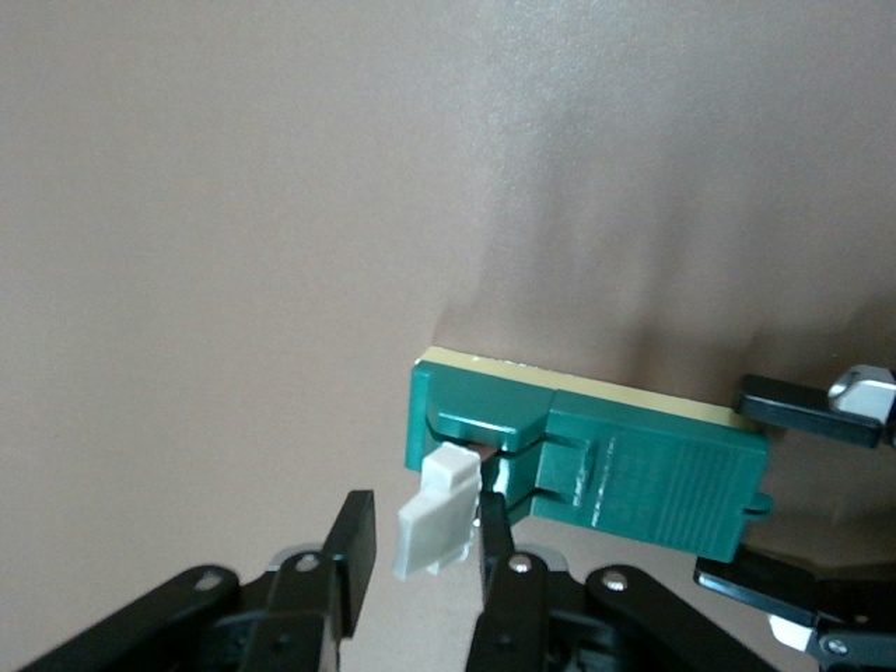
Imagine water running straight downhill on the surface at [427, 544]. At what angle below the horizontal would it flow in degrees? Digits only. 49
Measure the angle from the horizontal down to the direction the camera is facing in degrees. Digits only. 65
